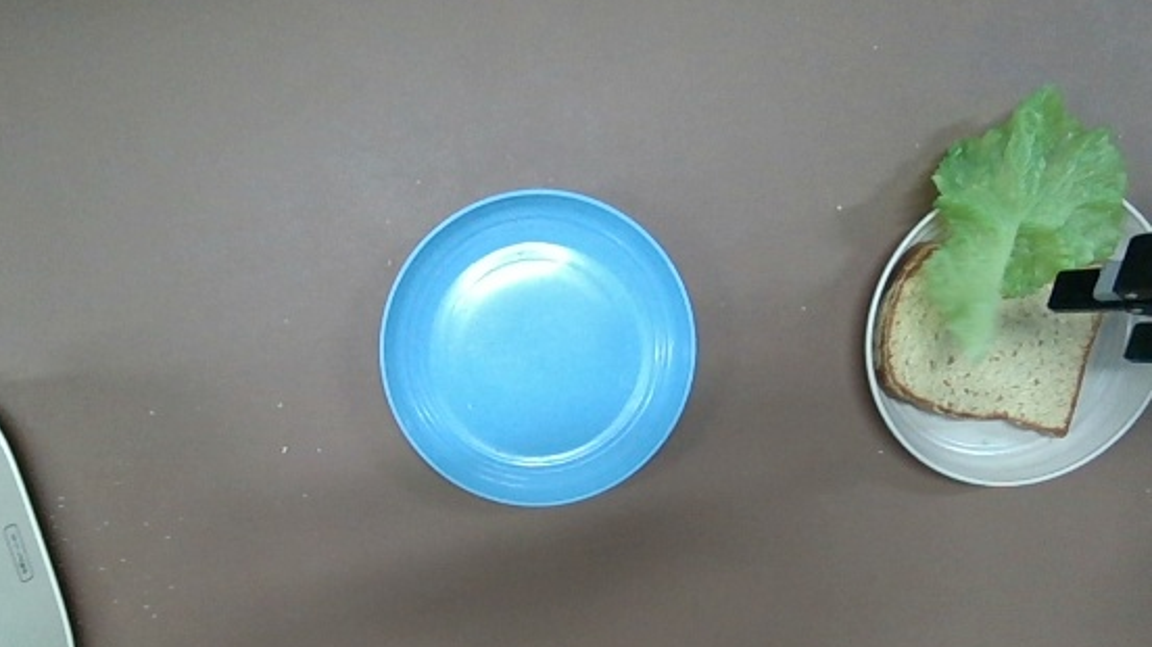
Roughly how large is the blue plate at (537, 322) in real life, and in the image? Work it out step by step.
Real span ~ 19.9 cm
Edge pixels: (537, 190), (537, 506)
Span in the image = 506 - 190 = 316 px
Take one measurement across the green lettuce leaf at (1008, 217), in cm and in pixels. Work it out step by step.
Real span ~ 14.4 cm
Edge pixels: (927, 282), (1111, 138)
Span in the image = sqrt((1111 - 927)**2 + (282 - 138)**2) = 234 px
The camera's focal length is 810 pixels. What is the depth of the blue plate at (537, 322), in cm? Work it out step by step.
Distance from the camera = focal length * real span / span in the image = 810 * 19.9 / 316 = 51.0 cm
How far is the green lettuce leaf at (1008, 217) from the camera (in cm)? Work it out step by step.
Distance from the camera = focal length * real span / span in the image = 810 * 14.4 / 234 = 49.8 cm
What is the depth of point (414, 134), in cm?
50.6
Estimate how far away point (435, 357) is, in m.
0.52
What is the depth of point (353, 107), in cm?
50.3
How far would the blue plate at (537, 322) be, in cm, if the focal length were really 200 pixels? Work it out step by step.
Distance from the camera = focal length * real span / span in the image = 200 * 19.9 / 316 = 12.6 cm
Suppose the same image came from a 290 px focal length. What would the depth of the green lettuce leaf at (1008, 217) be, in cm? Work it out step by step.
Distance from the camera = focal length * real span / span in the image = 290 * 14.4 / 234 = 17.8 cm
